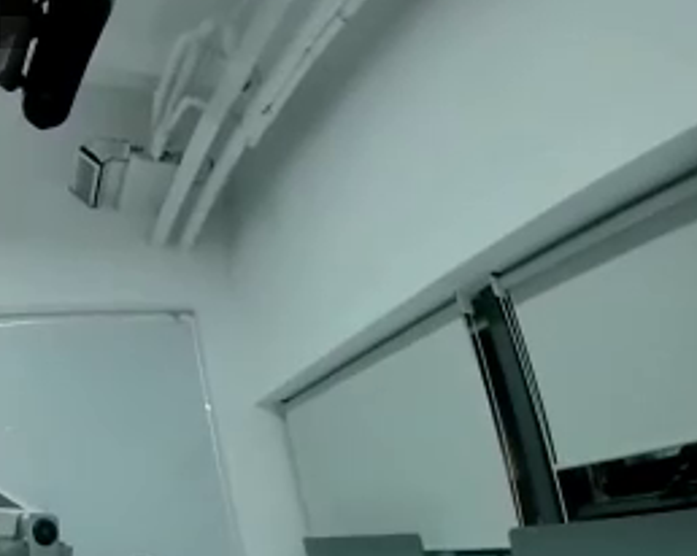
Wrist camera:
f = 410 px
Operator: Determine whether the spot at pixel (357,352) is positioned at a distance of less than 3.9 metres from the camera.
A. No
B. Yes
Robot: B
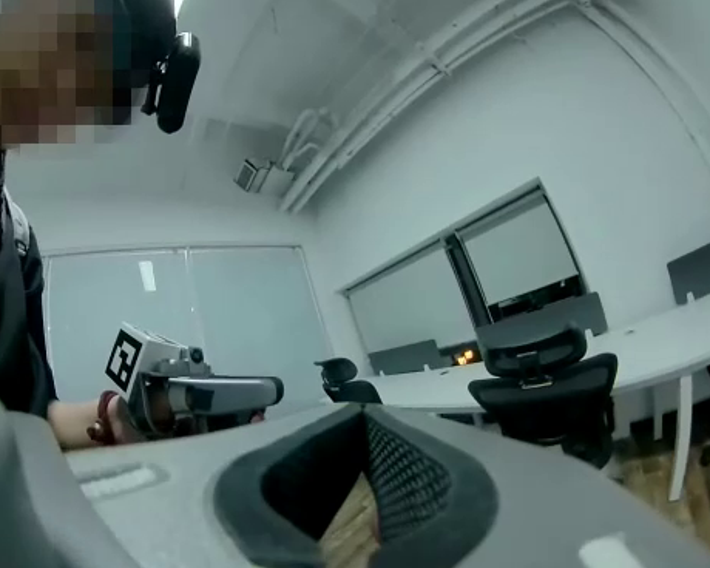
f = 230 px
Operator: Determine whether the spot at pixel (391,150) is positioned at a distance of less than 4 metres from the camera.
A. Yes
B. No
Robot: A
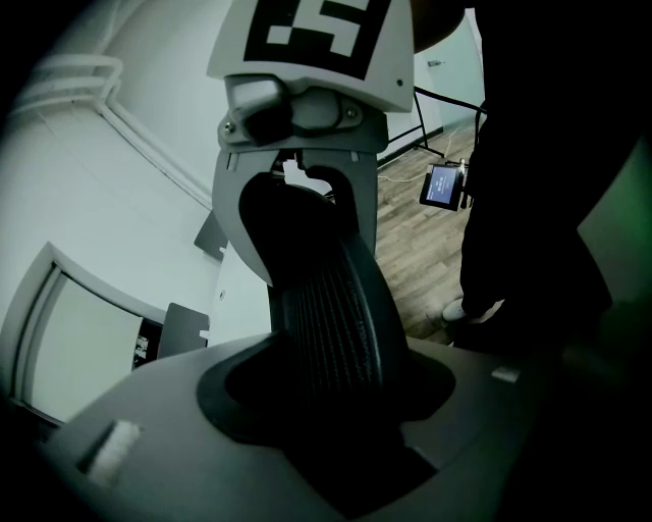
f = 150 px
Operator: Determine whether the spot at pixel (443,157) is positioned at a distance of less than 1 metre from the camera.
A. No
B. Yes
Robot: A
